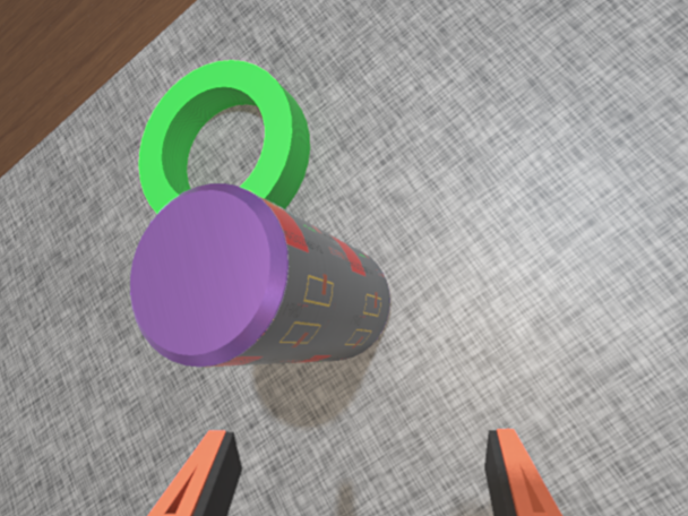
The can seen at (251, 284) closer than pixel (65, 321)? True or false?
True
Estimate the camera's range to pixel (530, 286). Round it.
Close to 24 cm.
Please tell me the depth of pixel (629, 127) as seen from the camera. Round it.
Depth: 24 cm.
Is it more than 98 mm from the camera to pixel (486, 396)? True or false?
True
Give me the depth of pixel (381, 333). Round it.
Depth: 27 cm.
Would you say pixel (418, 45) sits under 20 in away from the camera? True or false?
True
